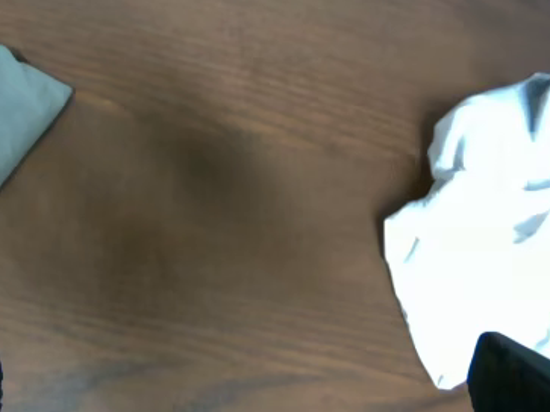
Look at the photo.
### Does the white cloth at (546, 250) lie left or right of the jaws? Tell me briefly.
Right, judging by the image.

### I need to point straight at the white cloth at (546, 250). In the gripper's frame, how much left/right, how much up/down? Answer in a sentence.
Move the gripper 8.8 in right and 4.7 in down.

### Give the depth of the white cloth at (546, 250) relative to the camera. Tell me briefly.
13.4 in.

